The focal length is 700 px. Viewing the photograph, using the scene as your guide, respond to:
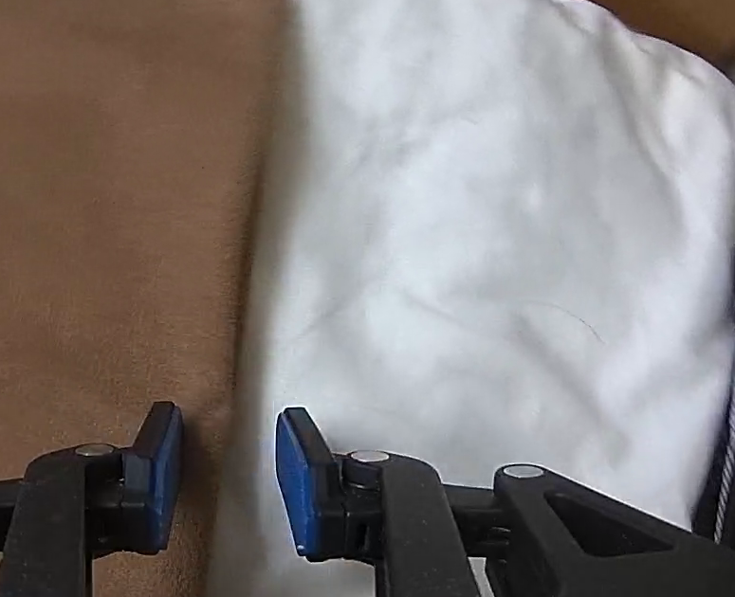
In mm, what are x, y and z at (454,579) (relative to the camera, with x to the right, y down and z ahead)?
(10, 29, 68)

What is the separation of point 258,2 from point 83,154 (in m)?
0.085

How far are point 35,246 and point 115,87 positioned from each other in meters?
0.060

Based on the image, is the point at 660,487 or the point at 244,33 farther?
the point at 244,33

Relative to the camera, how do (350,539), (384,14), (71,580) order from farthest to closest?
(384,14), (350,539), (71,580)

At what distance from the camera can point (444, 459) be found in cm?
18.6

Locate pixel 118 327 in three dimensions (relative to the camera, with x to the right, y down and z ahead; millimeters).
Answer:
(-64, 8, 175)

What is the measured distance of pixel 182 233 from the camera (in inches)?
7.41

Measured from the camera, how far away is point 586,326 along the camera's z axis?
0.210 m

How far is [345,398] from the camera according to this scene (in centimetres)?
18.8

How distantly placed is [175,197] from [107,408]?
6.3cm

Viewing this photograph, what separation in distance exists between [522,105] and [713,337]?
0.101 metres

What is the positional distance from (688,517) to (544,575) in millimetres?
134

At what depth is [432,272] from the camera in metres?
0.208

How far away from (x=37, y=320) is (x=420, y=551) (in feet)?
0.447

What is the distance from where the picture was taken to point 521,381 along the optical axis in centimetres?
20.0

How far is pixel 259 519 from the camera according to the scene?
17.0 centimetres

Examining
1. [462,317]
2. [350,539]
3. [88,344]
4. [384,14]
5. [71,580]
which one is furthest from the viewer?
[384,14]

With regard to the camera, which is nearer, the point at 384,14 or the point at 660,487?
the point at 660,487

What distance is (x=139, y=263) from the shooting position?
0.600 ft

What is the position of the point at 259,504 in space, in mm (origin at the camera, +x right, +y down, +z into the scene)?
(-26, 53, 172)

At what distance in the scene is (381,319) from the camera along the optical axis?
19.9 centimetres

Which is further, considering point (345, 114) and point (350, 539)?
point (345, 114)
